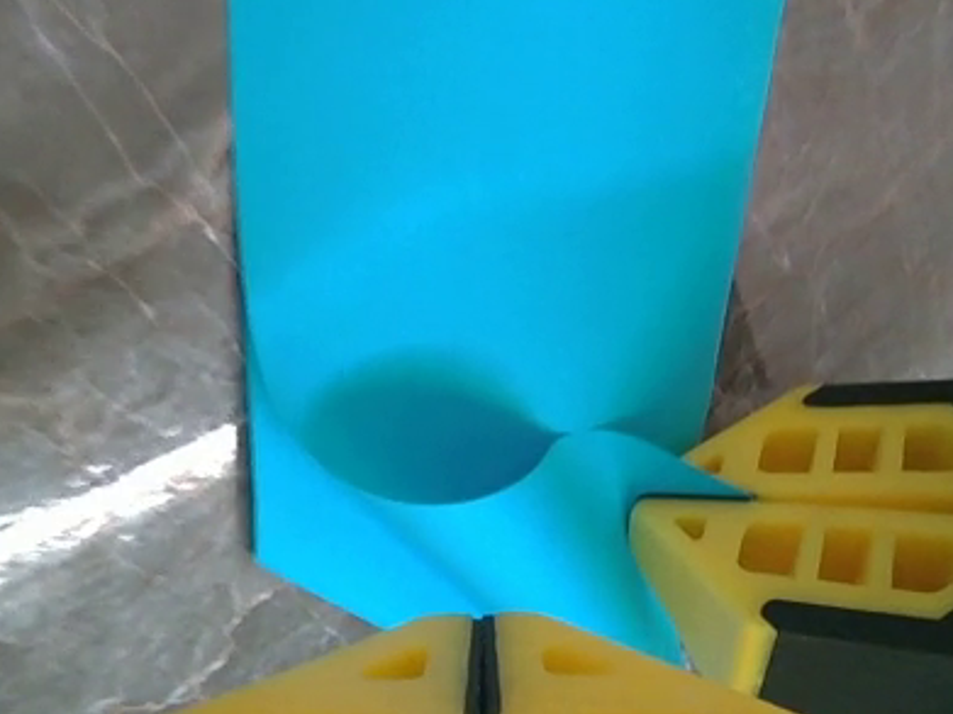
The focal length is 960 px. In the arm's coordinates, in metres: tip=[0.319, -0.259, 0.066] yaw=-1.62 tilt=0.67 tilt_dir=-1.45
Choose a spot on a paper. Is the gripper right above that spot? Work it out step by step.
Paper: pixel (510, 6)
Going straight down, the gripper lands at: (255, 460)
Gap right in the image ≈ 0.044 m
Gap up in the image ≈ 0.057 m
Image right, in the arm's axes = (cos(yaw), sin(yaw)) = (cos(-1.62), sin(-1.62)) = (-0.049, -0.999)
Image up, in the arm's axes = (-sin(yaw), cos(yaw)) = (0.999, -0.049)
Move = gap right × image right + gap up × image up = 0.044 × (-0.049, -0.999) + 0.057 × (0.999, -0.049) = (0.055, -0.047) m
Target = tip + move = (0.319, -0.259) + (0.055, -0.047) = (0.374, -0.306) m
Distance to move = √(0.055² + (-0.047)²) = 0.072 m
Lined up (within 0.02 m)? 0.072 ≥ 0.02, so no
